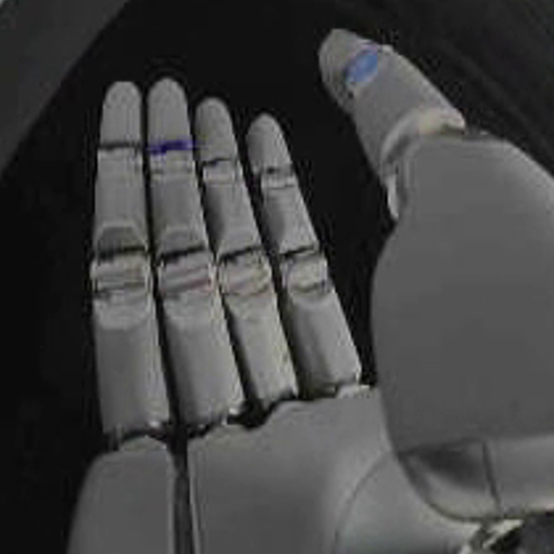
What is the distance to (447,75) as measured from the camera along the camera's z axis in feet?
2.535

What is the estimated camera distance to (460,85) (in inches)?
30.66

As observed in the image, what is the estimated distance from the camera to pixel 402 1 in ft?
2.555

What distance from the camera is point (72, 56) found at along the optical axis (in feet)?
0.776

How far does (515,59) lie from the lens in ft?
2.914

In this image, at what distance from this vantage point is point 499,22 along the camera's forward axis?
0.904m

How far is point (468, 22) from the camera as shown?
2.780ft

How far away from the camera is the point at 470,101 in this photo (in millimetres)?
782

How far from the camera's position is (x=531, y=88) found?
88.0cm
